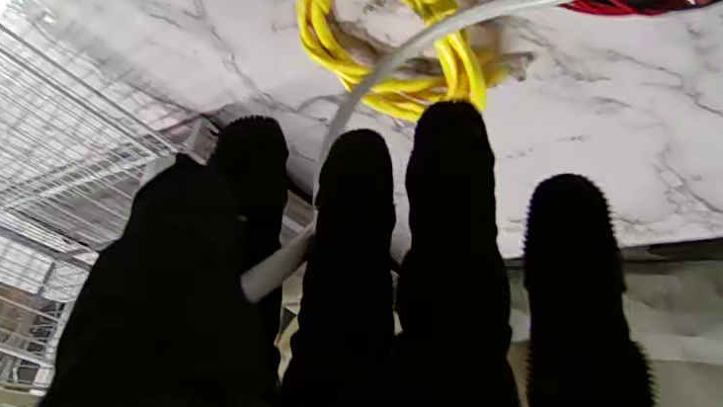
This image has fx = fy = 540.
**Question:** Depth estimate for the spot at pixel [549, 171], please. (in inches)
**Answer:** It's about 13.2 in away.

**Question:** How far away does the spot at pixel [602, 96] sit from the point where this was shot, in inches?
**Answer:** The camera is 10.5 in from the spot at pixel [602, 96].

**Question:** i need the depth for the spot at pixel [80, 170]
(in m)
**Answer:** The spot at pixel [80, 170] sits about 0.440 m away.

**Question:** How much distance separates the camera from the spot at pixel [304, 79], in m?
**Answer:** The camera is 0.290 m from the spot at pixel [304, 79].

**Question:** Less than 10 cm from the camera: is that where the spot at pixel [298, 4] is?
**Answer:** No

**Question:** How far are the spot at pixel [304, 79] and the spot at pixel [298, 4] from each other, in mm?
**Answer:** The distance is about 64 mm.

